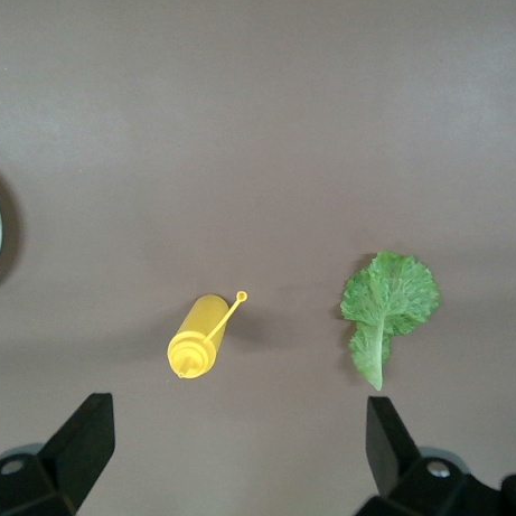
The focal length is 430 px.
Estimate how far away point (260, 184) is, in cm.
53.5
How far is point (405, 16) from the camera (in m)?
0.50
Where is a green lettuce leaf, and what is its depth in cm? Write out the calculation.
Pixel: (390, 297)
Edges: (351, 353), (416, 259)
Span in the image = sqrt((416 - 351)^2 + (353 - 259)^2) = 114 px
Real span ≈ 14.4 cm
Depth = focal length * real span / span in the image = 430 * 14.4 / 114 = 54.3 cm
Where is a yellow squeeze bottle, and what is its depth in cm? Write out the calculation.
Pixel: (194, 347)
Edges: (185, 320), (222, 339)
Span in the image = sqrt((222 - 185)^2 + (339 - 320)^2) = 42 px
Real span ≈ 4.4 cm
Depth = focal length * real span / span in the image = 430 * 4.4 / 42 = 45.0 cm
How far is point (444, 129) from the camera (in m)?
0.53
